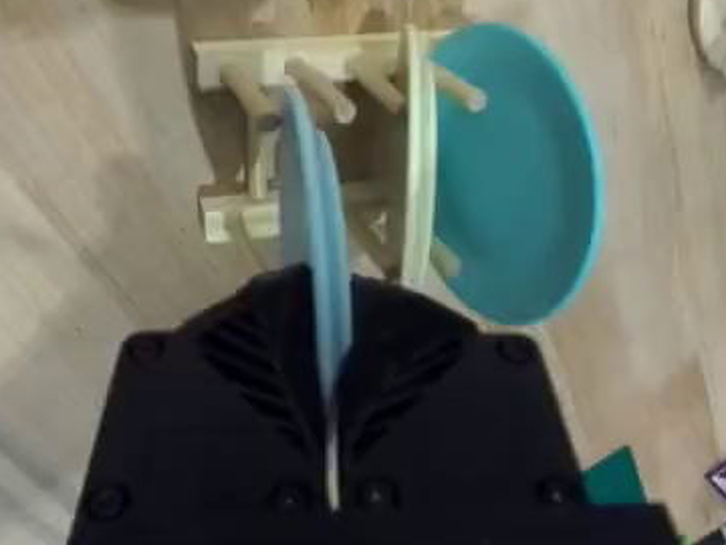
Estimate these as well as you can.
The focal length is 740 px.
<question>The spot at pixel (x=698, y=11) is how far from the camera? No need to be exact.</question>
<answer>354 mm</answer>
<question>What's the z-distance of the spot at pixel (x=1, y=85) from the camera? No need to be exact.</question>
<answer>266 mm</answer>
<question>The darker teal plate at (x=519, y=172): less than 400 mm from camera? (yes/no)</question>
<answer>yes</answer>
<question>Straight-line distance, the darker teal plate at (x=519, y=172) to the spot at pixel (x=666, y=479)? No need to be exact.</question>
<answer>391 mm</answer>
